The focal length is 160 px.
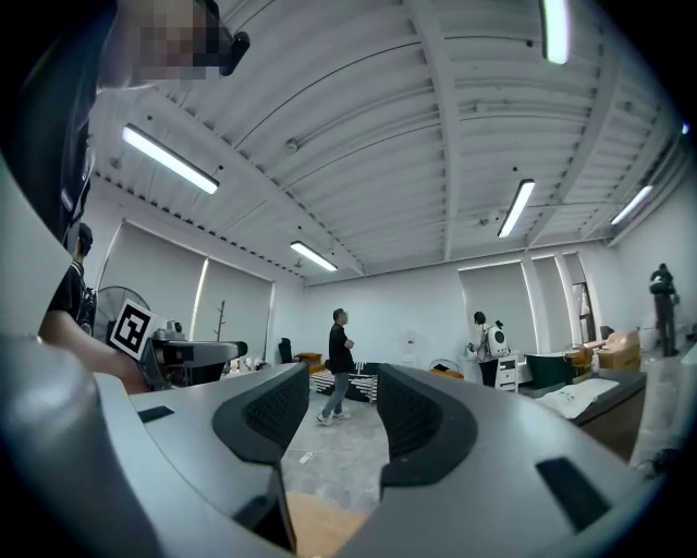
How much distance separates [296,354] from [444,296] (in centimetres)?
384.9

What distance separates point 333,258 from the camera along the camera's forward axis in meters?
3.61

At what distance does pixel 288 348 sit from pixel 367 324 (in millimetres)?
1954

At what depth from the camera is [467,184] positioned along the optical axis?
60.83 inches

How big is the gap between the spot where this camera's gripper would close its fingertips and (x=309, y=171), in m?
1.95

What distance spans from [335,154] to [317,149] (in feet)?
0.61

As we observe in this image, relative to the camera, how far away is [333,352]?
2061 mm

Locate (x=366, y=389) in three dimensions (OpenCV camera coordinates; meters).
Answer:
(0.378, 1.883, 2.591)

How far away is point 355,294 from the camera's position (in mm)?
4006

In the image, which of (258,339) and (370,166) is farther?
(258,339)

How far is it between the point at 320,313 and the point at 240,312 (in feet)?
6.48

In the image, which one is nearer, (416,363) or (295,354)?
(416,363)

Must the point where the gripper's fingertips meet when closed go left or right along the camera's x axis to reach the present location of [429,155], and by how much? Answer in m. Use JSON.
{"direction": "right", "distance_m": 0.858}

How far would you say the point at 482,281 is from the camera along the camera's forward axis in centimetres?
283.5

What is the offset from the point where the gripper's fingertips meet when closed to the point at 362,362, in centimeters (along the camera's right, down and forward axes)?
(38.5, 171.3, 332.9)

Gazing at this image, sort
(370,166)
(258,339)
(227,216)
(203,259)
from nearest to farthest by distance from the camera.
(370,166), (227,216), (203,259), (258,339)

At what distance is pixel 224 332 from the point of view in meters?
2.73

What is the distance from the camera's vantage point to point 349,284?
13.705 feet

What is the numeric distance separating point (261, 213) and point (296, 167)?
984 mm

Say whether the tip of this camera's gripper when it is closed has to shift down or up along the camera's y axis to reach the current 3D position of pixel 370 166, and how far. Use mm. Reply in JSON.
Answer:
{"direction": "up", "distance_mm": 1281}

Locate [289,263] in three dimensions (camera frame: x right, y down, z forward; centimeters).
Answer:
(-135.2, -48.4, 381.8)

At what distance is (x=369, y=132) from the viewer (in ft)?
3.76

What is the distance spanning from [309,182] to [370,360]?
344.8 centimetres

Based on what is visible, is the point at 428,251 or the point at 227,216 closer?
the point at 227,216

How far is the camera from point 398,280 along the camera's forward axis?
3.63 meters

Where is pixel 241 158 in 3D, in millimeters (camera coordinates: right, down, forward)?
(-1043, -1253, 1243)

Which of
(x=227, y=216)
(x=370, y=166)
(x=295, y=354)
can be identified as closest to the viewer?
(x=370, y=166)
